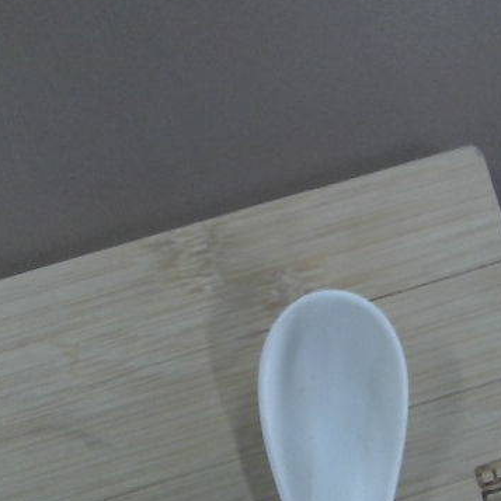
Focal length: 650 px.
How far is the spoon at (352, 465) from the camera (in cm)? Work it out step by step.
Real size ≈ 3.2 cm
Edge pixels: (271, 465), (399, 465)
Size in the image = 399 - 271 = 128 px
Depth = focal length × real size / size in the image = 650 × 3.2 / 128 = 16.2 cm
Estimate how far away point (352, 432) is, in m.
0.162
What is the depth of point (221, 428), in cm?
17.2
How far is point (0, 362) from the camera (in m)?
0.172
